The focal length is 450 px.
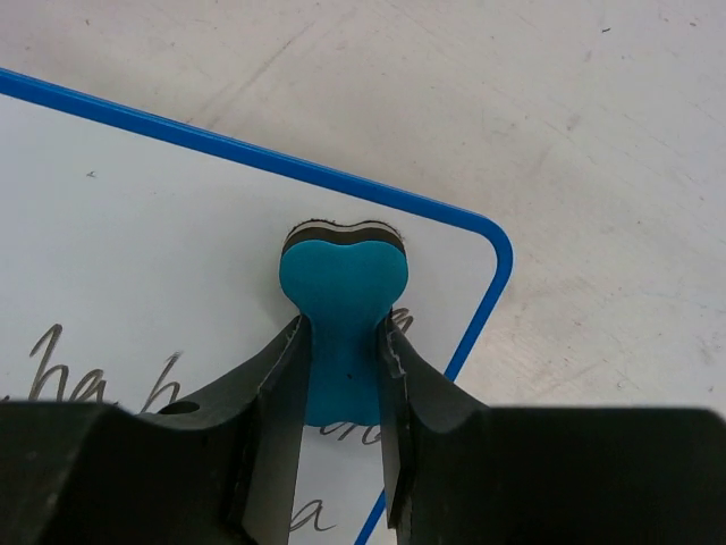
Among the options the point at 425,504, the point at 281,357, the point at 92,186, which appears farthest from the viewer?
the point at 92,186

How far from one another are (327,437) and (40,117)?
14.9 cm

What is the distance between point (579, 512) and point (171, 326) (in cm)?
14.8

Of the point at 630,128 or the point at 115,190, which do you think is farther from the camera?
the point at 630,128

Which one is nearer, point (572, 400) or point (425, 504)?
point (425, 504)

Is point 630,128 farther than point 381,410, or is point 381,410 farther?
point 630,128

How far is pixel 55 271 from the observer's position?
13.7cm

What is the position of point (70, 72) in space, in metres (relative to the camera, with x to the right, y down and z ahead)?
(-0.190, -0.135, 0.286)

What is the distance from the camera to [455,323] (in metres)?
0.168

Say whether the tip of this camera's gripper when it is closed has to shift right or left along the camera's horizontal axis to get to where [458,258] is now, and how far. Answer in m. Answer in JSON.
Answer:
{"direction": "right", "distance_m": 0.040}

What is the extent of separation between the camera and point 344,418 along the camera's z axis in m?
0.157

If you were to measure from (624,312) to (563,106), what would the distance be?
0.125 m

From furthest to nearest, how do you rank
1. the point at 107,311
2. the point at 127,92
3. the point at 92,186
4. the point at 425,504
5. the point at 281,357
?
the point at 127,92 > the point at 107,311 > the point at 92,186 > the point at 281,357 > the point at 425,504

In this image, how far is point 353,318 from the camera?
0.140 meters

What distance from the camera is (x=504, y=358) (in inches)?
9.74

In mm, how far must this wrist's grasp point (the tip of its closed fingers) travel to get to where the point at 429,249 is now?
40

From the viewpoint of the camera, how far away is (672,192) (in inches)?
9.90

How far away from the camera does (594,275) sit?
9.81 inches

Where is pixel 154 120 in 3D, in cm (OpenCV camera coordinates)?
(-5.8, -4.4, 12.3)

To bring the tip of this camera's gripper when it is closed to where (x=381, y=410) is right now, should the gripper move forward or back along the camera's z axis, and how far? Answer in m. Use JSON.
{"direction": "back", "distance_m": 0.026}

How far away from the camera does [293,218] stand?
14.2 centimetres

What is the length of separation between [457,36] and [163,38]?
18.8 centimetres

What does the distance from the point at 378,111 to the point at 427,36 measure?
2.25 inches

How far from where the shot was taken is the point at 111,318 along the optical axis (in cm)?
14.8

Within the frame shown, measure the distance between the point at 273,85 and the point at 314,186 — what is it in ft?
0.556

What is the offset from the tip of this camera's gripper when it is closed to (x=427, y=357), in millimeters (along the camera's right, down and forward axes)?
(31, 14, 24)

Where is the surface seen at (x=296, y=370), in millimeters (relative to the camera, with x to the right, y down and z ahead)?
(-17, 23, 110)
